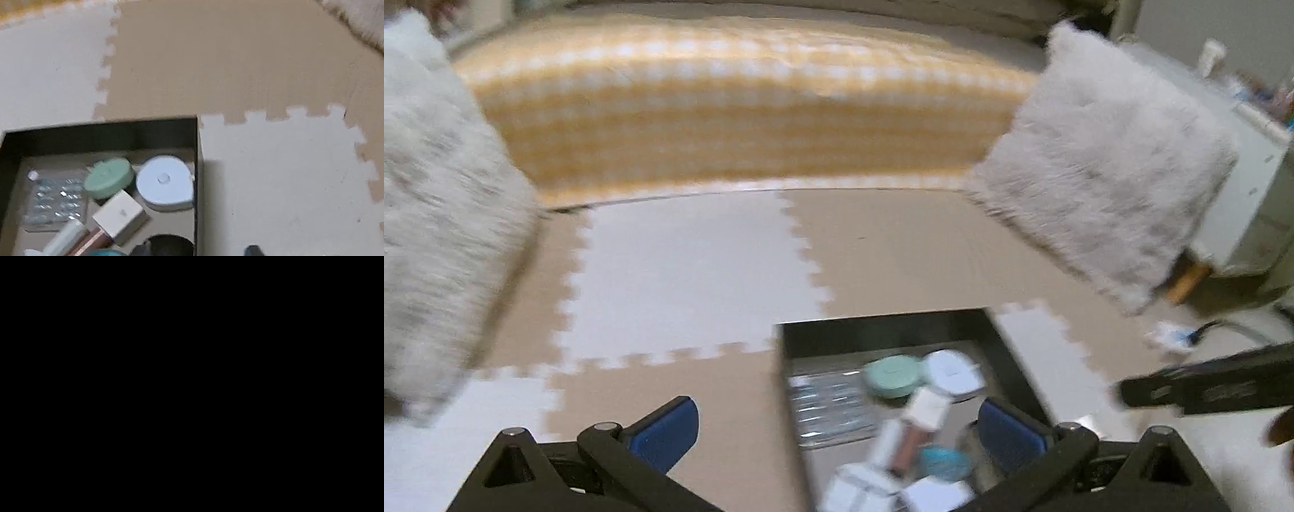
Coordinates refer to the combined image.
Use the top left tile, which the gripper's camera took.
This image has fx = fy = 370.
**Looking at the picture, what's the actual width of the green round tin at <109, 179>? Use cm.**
Maybe 5.1 cm.

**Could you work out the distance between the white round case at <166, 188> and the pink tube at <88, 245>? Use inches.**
roughly 3.5 in

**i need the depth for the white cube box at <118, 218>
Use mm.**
Estimated at 315 mm.

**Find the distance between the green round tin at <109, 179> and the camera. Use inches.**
13.1 in or so.

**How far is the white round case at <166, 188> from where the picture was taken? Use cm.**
33.4 cm or so.

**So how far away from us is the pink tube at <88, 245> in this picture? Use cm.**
Around 30.6 cm.

